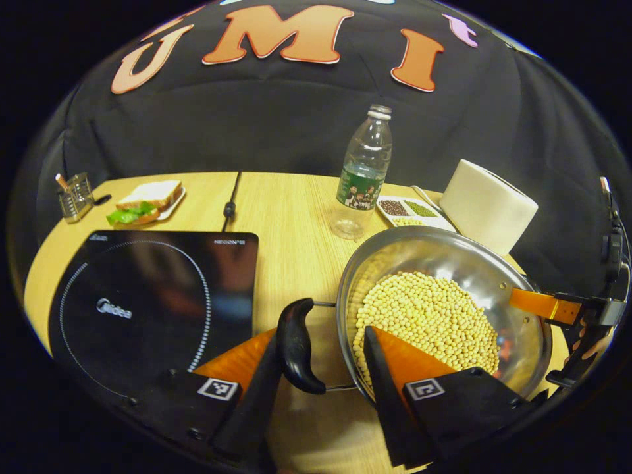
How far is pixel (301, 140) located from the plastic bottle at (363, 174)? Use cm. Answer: 34.0
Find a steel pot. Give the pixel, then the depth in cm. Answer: (460, 264), 20.8 cm
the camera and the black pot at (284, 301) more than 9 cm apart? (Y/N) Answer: no black pot in this image
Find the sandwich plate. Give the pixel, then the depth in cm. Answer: (144, 204), 25.7 cm
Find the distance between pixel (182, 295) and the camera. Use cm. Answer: 14.1
